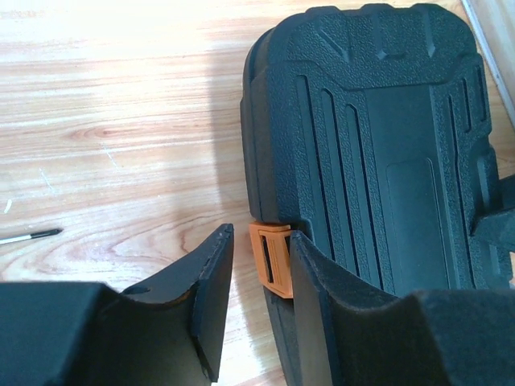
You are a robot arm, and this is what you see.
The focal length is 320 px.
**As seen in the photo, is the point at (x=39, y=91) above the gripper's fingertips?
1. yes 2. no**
1.

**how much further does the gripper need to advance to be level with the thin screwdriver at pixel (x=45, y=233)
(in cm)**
0.9cm.

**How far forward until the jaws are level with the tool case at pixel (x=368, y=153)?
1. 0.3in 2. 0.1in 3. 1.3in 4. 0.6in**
3.

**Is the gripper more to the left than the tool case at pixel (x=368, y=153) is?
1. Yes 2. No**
1.

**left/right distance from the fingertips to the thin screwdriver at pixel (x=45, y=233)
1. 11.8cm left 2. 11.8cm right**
1.

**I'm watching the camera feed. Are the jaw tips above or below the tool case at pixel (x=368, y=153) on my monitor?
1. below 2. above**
1.

